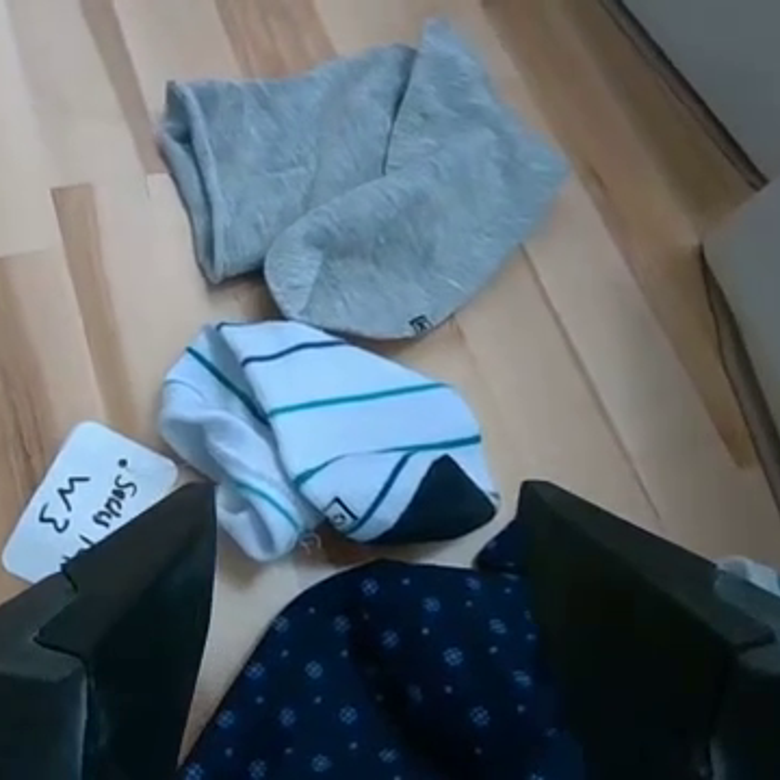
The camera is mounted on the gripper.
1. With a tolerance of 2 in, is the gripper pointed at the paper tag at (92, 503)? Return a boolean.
false
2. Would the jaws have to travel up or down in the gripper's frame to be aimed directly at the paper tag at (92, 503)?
down
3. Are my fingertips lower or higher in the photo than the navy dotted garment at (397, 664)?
higher
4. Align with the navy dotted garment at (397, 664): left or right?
right
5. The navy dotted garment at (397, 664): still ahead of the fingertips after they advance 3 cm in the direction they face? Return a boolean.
true
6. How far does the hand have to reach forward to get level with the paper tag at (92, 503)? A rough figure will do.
about 0.09 m
